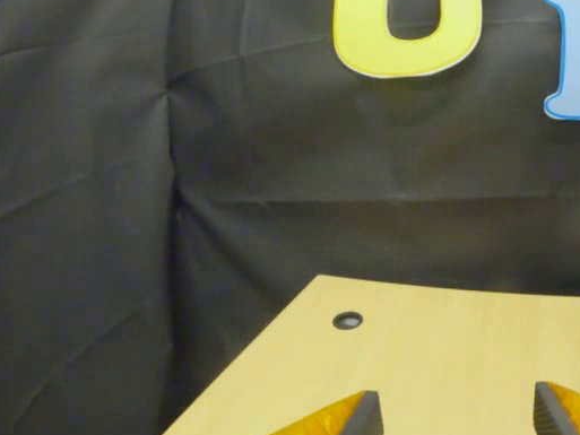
<question>Camera-to-pixel (429, 12) range?</question>
<answer>Roughly 58.0 cm</answer>
<question>Estimate depth: pixel (516, 53).</question>
<answer>Roughly 51.6 cm</answer>
<question>Which is closer: pixel (516, 271), pixel (529, 390)?</question>
<answer>Pixel (529, 390)</answer>
<question>Pixel (254, 40) is how far from the camera?</question>
<answer>Roughly 80.6 cm</answer>
